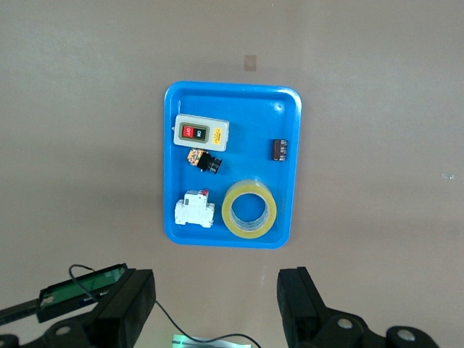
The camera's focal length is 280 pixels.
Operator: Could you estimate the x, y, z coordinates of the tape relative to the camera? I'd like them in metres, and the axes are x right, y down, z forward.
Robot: (0.033, 0.108, 0.575)
